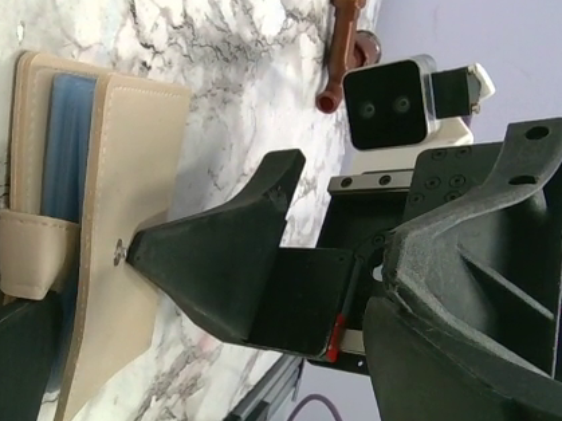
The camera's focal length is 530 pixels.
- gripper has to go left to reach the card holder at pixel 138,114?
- yep
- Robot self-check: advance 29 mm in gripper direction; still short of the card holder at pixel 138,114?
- yep
